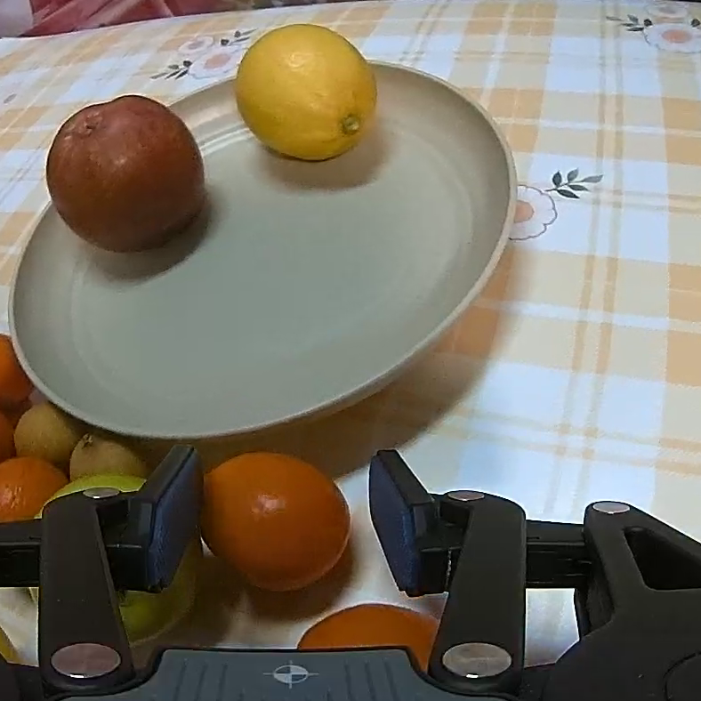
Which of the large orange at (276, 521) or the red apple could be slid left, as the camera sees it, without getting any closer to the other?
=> the red apple
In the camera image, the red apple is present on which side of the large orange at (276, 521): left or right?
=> left
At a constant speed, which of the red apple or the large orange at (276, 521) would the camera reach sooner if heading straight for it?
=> the large orange
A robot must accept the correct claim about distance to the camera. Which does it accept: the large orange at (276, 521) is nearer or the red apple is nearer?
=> the large orange is nearer
